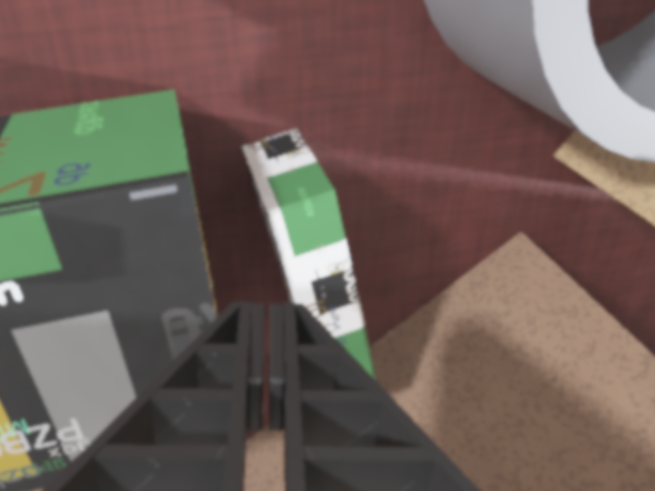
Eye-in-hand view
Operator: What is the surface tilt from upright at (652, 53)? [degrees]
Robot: 0
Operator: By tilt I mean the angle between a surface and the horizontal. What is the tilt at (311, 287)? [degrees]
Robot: 0
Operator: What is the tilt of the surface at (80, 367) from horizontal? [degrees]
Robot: 0
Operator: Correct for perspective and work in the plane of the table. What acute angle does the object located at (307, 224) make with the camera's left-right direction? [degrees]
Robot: 79
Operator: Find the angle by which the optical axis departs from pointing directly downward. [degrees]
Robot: 38
